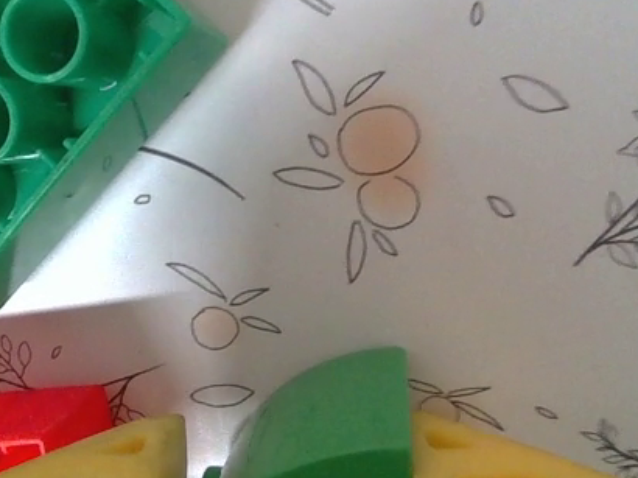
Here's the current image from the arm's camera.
Estimate how far the point at (x=117, y=217) lies from the point at (x=92, y=380) in the physical scene.
Answer: 3.1 centimeters
Please tell me the depth of the point at (x=92, y=380) as seen from the camera.
Answer: 11.1 centimeters
From this vantage point, how far off is the point at (x=411, y=295)?
Answer: 10.1 centimeters
